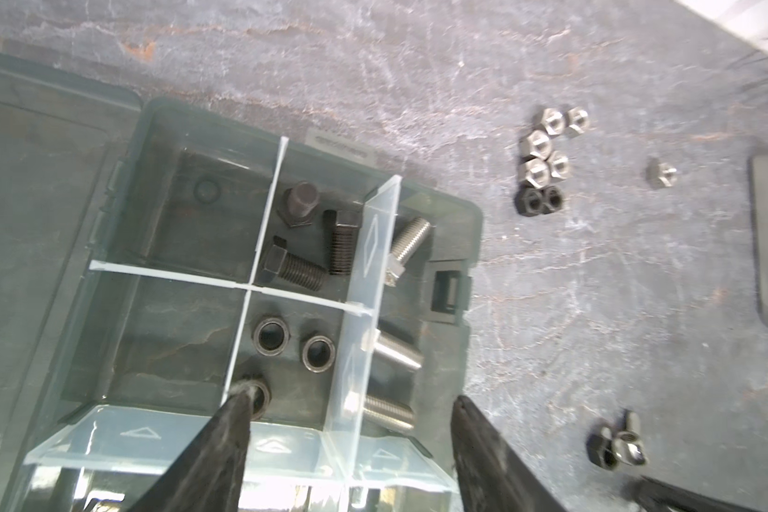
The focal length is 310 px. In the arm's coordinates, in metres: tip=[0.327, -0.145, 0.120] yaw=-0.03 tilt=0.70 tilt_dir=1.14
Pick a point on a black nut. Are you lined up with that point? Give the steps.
Black nut: pixel (528, 202)
Where the gripper would land if it went straight down: (292, 345)
Offset right in the picture: about 0.196 m
Offset up in the picture: about 0.101 m
Picture right, in the arm's axes = (cos(yaw), sin(yaw)) = (cos(-0.03), sin(-0.03)) = (1.000, -0.030)
Picture up, in the arm's axes = (-sin(yaw), cos(yaw)) = (0.030, 1.000)
Move = offset right * picture right + offset up * picture up = 0.196 * (1.000, -0.030) + 0.101 * (0.030, 1.000) = (0.199, 0.095) m
Goal = tip + move = (0.327, -0.145) + (0.199, 0.095) = (0.526, -0.050) m
Length of the move = sqrt(0.199^2 + 0.095^2) = 0.221 m
Lined up (within 0.02 m)? 0.221 >= 0.02, so no
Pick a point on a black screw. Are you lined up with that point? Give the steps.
Black screw: pixel (345, 221)
Where the gripper would land if it went straight down: (292, 345)
Offset right in the picture: about 0.027 m
Offset up in the picture: about 0.072 m
Picture right, in the arm's axes = (cos(yaw), sin(yaw)) = (cos(-0.03), sin(-0.03)) = (1.000, -0.030)
Picture up, in the arm's axes = (-sin(yaw), cos(yaw)) = (0.030, 1.000)
Move = offset right * picture right + offset up * picture up = 0.027 * (1.000, -0.030) + 0.072 * (0.030, 1.000) = (0.029, 0.071) m
Goal = tip + move = (0.327, -0.145) + (0.029, 0.071) = (0.356, -0.074) m
Length of the move = sqrt(0.029^2 + 0.071^2) = 0.077 m
Lined up (within 0.02 m)? 0.077 >= 0.02, so no
